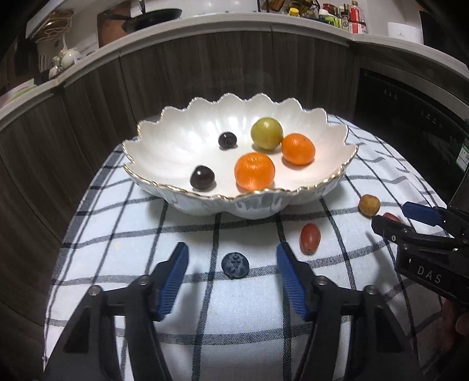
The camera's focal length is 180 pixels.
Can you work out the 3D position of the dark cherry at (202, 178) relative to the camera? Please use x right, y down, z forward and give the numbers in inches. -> (-1.3, -0.9, 7.7)
